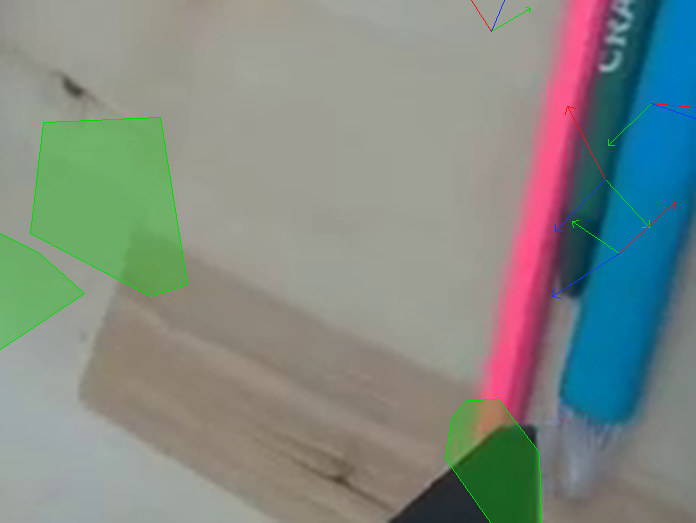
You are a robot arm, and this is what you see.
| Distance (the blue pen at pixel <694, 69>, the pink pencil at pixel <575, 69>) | 0.021 m. |
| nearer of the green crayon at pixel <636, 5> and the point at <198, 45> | The green crayon at pixel <636, 5>. |
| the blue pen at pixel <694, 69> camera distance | 0.163 m. |
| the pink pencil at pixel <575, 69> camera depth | 0.177 m. |
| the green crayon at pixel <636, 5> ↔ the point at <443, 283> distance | 0.058 m. |
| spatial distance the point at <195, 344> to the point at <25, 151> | 0.055 m. |
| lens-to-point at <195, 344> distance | 0.217 m. |
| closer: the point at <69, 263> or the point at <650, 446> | The point at <650, 446>. |
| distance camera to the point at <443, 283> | 0.193 m. |
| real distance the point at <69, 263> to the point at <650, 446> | 0.120 m. |
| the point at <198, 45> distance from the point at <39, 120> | 0.039 m. |
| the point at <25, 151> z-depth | 0.235 m. |
